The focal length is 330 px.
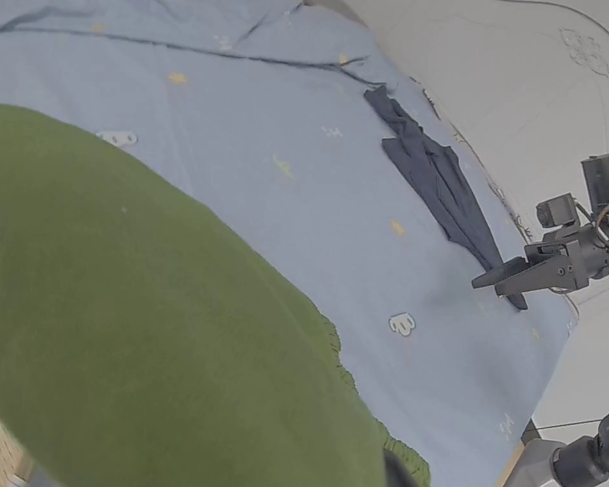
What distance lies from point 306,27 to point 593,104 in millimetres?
890

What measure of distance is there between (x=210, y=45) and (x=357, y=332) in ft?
1.99

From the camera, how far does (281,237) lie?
0.43m

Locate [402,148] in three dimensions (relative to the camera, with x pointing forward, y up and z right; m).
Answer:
(0.791, 0.240, 0.238)

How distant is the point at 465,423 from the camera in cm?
39.4

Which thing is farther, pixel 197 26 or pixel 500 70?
pixel 500 70

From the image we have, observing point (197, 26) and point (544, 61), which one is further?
point (544, 61)

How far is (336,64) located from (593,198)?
78.0cm

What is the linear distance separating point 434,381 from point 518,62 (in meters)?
1.14

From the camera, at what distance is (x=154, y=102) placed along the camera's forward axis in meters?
0.46

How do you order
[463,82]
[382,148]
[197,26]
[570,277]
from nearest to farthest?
1. [570,277]
2. [197,26]
3. [382,148]
4. [463,82]

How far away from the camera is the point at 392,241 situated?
557mm

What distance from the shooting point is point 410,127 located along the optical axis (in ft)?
2.75

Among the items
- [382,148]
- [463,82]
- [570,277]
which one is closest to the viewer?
[570,277]

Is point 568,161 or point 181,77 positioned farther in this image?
point 568,161

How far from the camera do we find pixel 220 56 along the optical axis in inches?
25.02

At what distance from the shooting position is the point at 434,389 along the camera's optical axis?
40.4 centimetres

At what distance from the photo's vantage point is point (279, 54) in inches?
28.62

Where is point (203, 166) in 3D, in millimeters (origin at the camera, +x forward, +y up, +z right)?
(436, 102, -134)

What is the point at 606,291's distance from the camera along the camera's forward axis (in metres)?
0.79

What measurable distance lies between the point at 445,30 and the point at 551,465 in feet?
4.80

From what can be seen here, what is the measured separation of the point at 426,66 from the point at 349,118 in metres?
0.77

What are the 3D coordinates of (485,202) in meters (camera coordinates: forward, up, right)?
(0.933, 0.140, 0.553)
